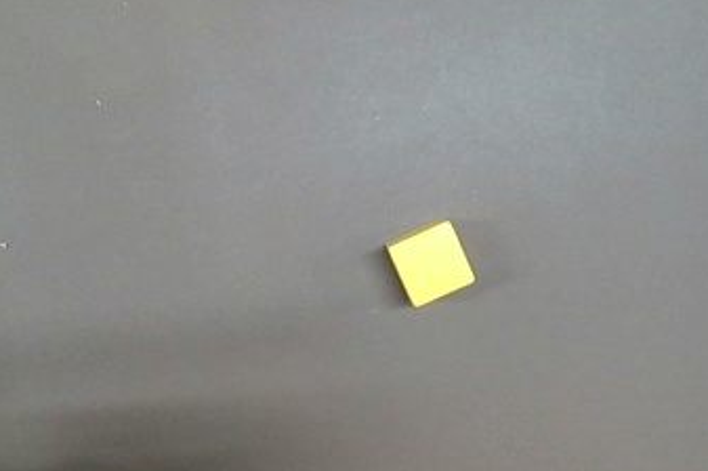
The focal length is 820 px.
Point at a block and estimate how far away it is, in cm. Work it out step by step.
Pixel: (429, 257)
Edge pixels: (417, 232), (445, 295)
Size in the image = √((445 - 417)² + (295 - 232)²) = 69 px
Physical size ≈ 5.2 cm
Depth = focal length × physical size / size in the image = 820 × 5.2 / 69 = 61.8 cm
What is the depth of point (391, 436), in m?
0.676
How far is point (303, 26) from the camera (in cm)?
62.3
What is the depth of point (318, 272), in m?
0.654
